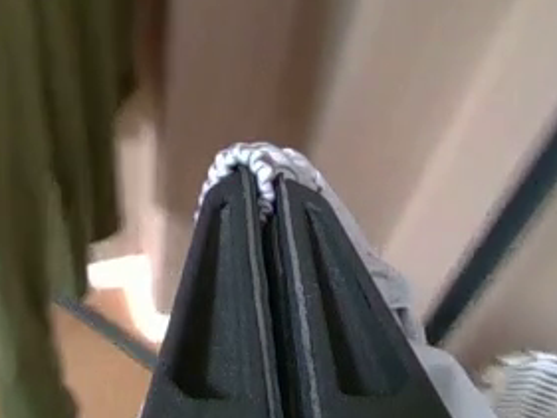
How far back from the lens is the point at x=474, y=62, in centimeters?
53.2
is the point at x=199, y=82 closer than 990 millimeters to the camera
Yep
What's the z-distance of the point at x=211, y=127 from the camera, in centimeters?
68.1
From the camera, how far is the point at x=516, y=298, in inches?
24.2
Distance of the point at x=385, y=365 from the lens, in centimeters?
8.8
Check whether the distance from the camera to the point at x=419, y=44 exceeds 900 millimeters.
Nope
